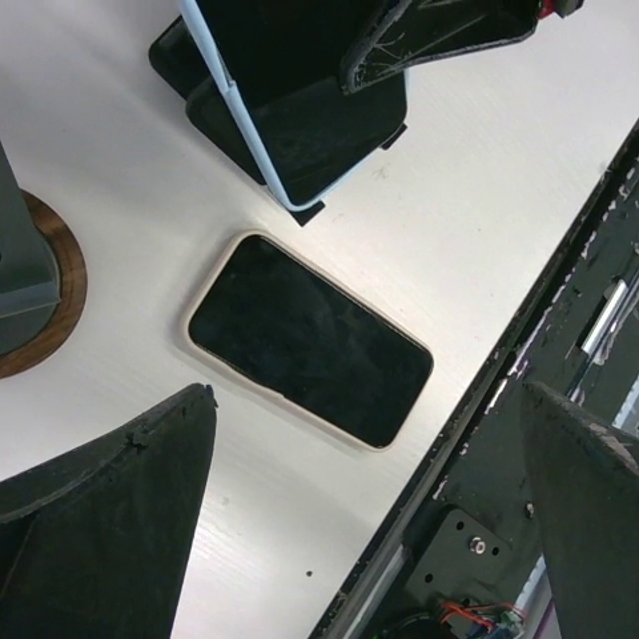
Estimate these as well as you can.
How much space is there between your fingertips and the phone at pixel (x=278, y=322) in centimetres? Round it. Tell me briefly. Approximately 18 cm.
